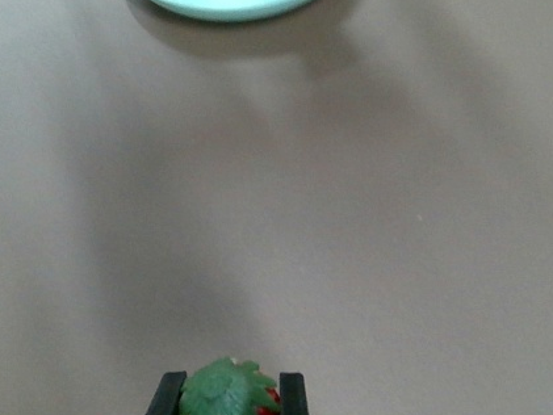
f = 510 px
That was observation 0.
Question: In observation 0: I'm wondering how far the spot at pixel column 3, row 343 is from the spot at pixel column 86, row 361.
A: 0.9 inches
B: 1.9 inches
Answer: B

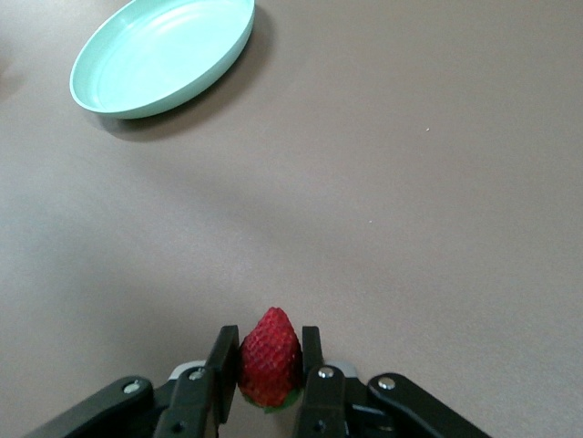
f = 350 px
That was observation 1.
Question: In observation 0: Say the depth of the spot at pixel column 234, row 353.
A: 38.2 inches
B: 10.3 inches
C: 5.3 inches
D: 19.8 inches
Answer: B

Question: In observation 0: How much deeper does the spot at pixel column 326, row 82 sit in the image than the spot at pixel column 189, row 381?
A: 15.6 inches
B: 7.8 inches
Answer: B

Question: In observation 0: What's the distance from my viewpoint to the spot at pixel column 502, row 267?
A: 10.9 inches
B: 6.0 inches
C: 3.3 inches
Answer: A

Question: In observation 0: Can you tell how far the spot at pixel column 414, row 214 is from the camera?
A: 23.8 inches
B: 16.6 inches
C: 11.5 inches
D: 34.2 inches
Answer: C

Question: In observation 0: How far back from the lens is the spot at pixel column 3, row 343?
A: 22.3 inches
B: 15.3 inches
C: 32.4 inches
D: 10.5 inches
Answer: D

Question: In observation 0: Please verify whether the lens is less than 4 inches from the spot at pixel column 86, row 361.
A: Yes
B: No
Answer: B

